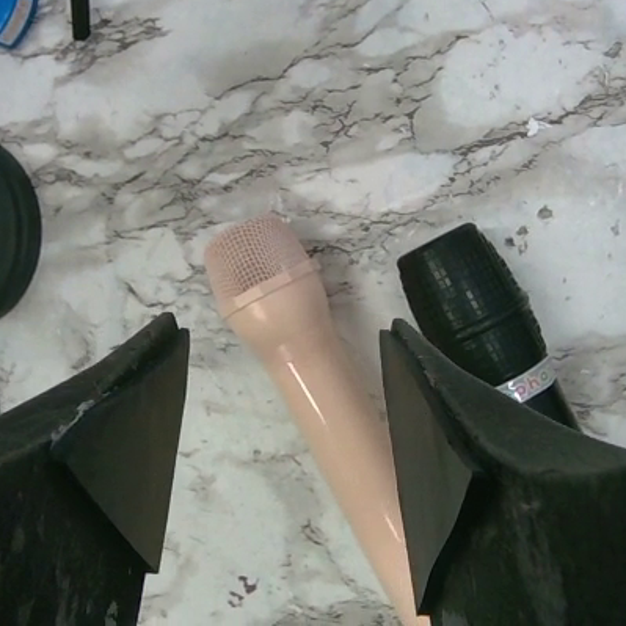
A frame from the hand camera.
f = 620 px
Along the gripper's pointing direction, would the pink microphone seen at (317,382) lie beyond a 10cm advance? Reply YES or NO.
NO
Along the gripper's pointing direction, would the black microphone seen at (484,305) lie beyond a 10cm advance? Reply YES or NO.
NO
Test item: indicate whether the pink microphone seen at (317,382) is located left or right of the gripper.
I'd say right.
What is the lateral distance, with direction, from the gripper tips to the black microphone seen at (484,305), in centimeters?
I'd say 7cm to the right.
